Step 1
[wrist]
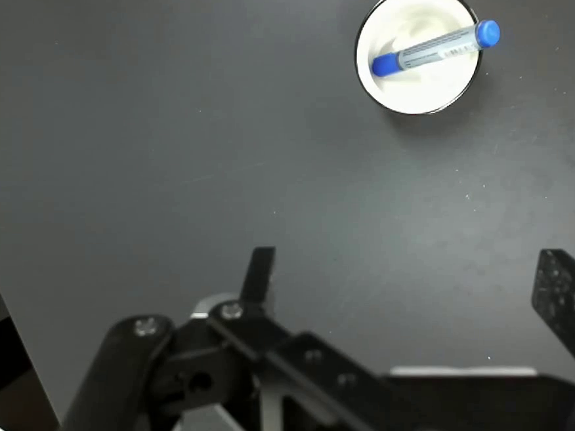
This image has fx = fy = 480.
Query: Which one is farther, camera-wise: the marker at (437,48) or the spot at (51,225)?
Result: the spot at (51,225)
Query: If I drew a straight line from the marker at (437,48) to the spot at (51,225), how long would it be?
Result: 46.7 cm
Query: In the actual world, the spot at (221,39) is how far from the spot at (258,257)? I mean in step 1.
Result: 38.4 cm
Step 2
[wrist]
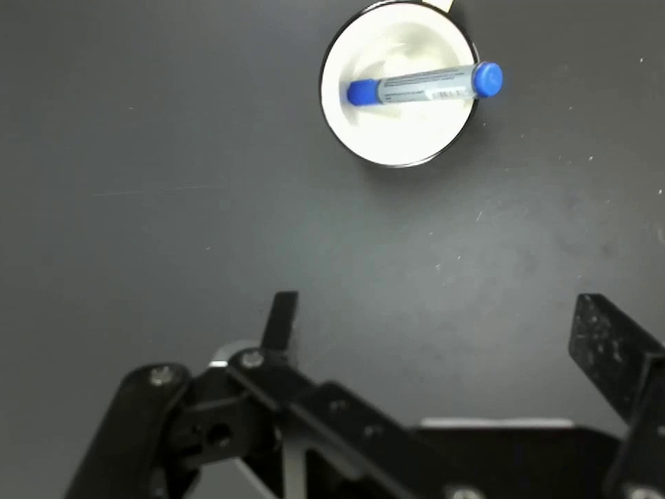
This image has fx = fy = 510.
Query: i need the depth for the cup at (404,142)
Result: 30.8 cm
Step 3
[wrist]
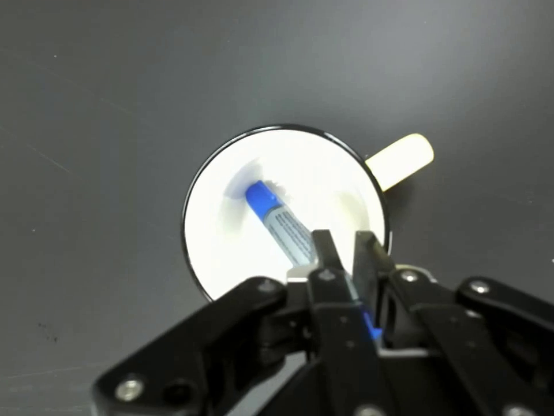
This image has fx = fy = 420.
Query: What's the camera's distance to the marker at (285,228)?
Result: 21.3 cm
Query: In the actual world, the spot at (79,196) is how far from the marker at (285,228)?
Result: 17.3 cm
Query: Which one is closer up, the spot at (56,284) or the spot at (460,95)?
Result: the spot at (460,95)
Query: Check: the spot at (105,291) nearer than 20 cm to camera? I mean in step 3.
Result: no
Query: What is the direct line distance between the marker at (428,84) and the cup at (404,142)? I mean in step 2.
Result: 3.6 cm
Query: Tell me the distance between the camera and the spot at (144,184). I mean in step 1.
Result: 53.7 cm
